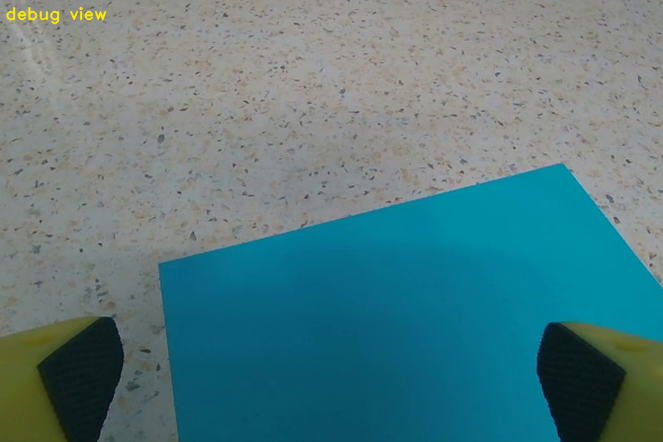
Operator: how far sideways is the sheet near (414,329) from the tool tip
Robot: Right 3.1cm.
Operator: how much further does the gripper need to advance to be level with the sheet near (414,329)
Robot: ~5.1cm.
